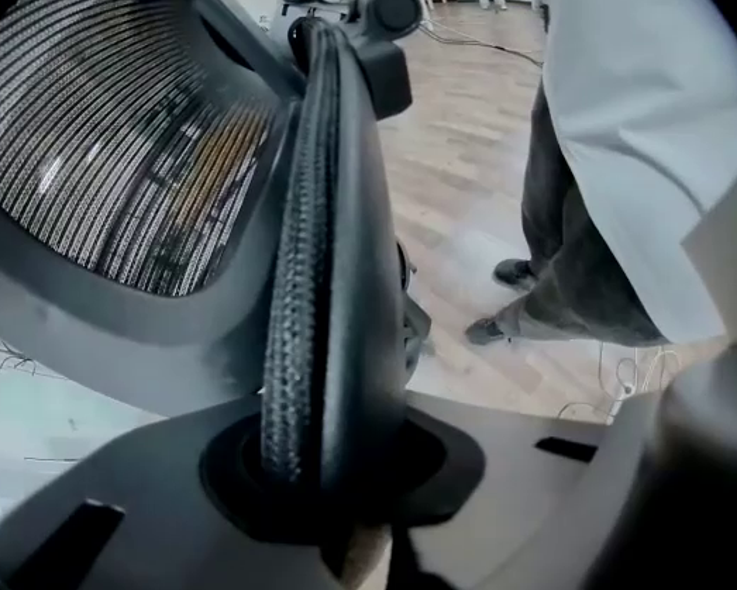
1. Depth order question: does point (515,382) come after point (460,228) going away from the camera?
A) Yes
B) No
B)
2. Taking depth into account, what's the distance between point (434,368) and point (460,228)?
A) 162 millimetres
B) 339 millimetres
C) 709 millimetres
C)
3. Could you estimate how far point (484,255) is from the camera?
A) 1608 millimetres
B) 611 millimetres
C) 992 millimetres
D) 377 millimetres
C)
